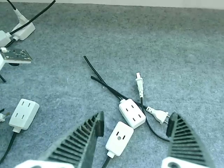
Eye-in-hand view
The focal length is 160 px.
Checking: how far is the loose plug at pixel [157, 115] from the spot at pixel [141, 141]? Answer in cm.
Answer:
My estimate is 5.3cm.
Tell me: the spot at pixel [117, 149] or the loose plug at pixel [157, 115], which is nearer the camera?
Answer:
The spot at pixel [117, 149].
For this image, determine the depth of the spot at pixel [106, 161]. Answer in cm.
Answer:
About 24.3cm.
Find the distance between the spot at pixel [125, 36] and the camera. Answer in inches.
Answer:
Estimated at 14.9in.
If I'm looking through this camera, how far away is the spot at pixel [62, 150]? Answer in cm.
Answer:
I'd estimate 8.3cm.
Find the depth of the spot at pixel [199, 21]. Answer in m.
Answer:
Maybe 0.419m.
